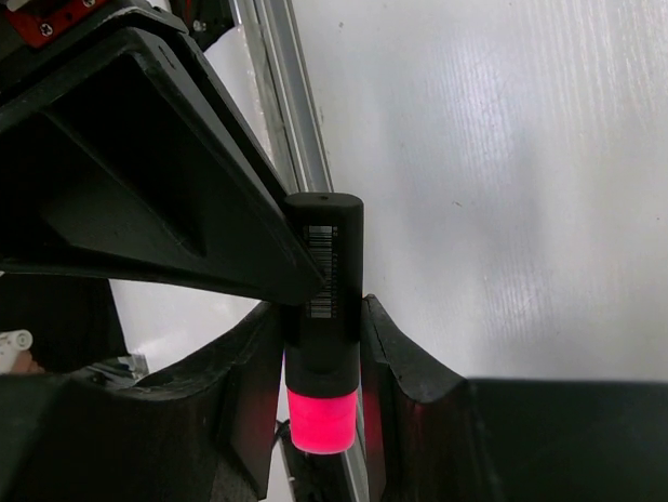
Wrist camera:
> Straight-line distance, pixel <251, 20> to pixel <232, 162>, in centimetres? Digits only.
33.8
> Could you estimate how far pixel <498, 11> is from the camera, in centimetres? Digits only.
23.6
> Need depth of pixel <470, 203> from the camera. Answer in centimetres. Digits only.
27.3
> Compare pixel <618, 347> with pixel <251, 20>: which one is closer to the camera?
pixel <618, 347>
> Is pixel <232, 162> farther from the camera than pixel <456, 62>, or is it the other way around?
pixel <456, 62>
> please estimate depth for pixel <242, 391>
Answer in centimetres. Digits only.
7.7
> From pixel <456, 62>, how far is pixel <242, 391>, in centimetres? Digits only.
24.8
